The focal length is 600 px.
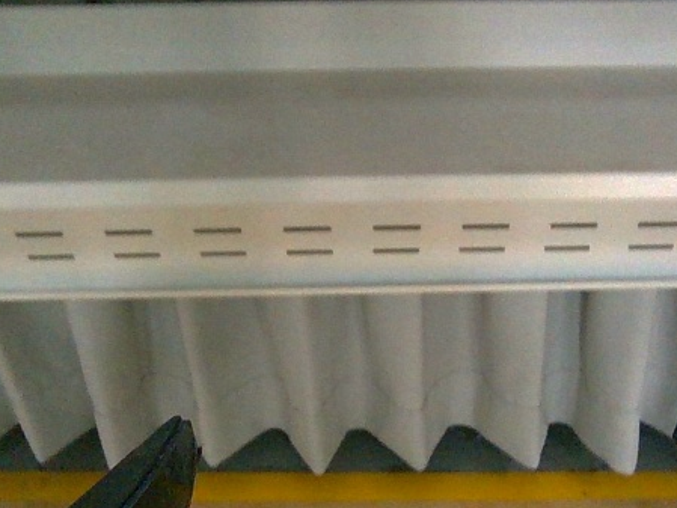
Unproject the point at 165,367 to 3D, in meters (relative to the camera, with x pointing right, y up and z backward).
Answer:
(-0.222, -0.145, -0.771)

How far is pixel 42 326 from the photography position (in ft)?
2.558

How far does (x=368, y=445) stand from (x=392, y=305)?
0.722 feet

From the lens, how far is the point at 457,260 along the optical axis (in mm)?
592

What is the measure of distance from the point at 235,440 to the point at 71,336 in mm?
254

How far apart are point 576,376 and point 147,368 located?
1.831 feet

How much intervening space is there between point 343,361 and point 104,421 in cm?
29.2

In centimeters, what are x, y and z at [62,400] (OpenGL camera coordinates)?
(-36.5, -19.4, -79.6)

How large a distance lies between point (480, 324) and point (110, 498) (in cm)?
73.4

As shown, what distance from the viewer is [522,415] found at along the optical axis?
703 millimetres

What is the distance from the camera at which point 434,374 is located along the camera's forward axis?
2.527 feet

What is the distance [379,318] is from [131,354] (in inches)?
12.38

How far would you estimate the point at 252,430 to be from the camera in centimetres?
78.2

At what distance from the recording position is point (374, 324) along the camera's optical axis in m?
0.753

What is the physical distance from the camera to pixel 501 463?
807 millimetres

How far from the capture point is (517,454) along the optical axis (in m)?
0.749

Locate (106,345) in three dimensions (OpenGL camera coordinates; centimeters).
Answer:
(-28.4, -11.3, -74.0)

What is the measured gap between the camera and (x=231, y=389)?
2.530ft
